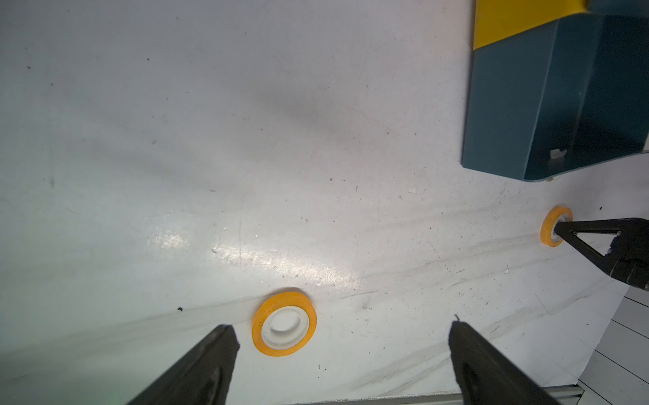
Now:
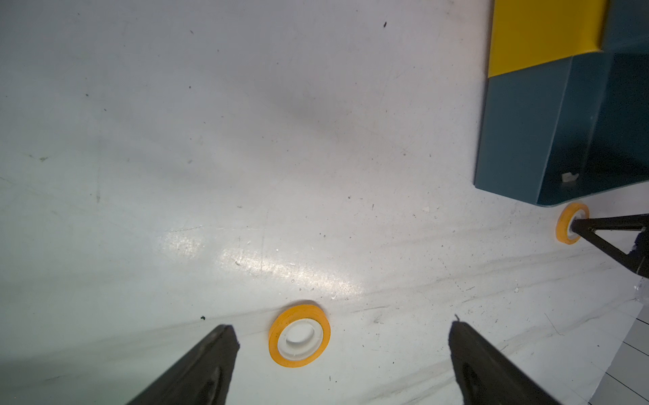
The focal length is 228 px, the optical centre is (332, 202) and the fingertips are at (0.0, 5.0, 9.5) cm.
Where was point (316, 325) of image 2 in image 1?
[301, 312]
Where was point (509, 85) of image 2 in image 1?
[495, 56]
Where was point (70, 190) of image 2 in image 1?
[18, 175]
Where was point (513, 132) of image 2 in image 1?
[500, 106]
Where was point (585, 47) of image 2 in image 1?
[571, 7]
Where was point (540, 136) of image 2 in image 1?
[526, 107]
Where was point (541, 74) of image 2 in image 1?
[527, 41]
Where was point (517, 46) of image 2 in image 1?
[502, 13]
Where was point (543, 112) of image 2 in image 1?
[529, 82]
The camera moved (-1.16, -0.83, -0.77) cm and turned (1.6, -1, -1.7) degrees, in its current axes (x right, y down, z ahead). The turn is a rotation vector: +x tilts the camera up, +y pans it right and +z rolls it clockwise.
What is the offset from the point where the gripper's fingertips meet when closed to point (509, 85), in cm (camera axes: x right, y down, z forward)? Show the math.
In image 1: (495, 56)
Lens distortion: small, but non-square pixels can throw off triangulation
Depth ≈ 18.9 cm
Right of the camera ≈ 14.7 cm
Down from the camera ≈ -9.2 cm
From the fingertips = (right, down, depth) - fingertips = (14.7, -9.2, 18.9) - (0.0, 5.0, 9.5) = (14.7, -14.2, 9.4) cm
Would the fingertips close on that exact spot? no
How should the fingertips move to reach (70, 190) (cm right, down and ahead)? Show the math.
In image 1: (18, 175)
Lens distortion: small
Corrected for the turn = (18, 175) rotated by (-1.6, 1, 1.7) degrees = (31, 173)
Shift in x = 31 - 70 = -39 px
Pixels from centre = 31 - 332 = -301 px
Depth = (focal length × move right - pixels from centre × move ahead) / shift = (228 × (-1.16) - (-301) × (-0.77)) / (-39) = (-264.48 - 231.77) / (-39) = -496.25 / (-39) = 12.7 cm
Right of the camera = (x - centre x) × depth / focal length = (70 - 332) × 12.7 / 228 = -14.6 cm
Down from the camera = (y - centre y) × depth / focal length = (190 - 202) × 12.7 / 228 = -0.7 cm
From the fingertips = (right, down, depth) - fingertips = (-14.6, -0.7, 12.7) - (0.0, 5.0, 9.5) = (-14.6, -5.7, 3.2) cm
Would the fingertips close on that exact spot? no
